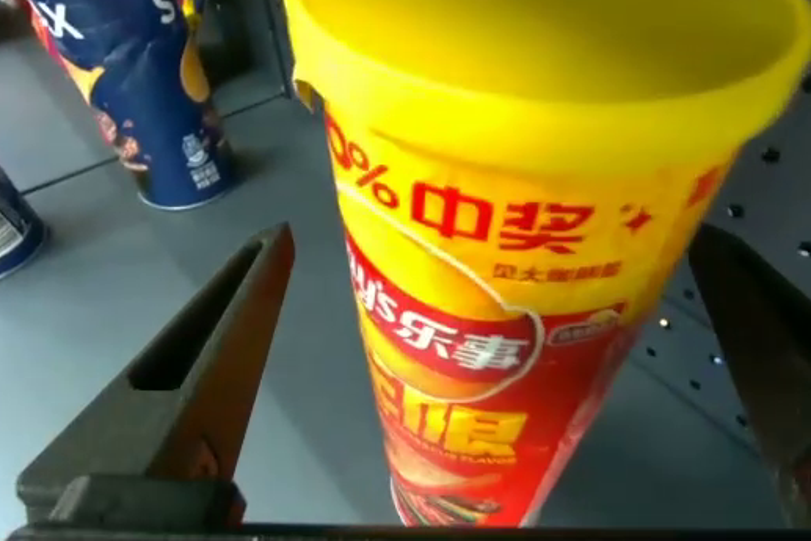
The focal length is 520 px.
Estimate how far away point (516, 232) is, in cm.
6.2
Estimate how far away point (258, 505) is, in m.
0.221
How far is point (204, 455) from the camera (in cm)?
8.1
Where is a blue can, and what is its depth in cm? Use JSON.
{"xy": [113, 21], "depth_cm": 24.8}
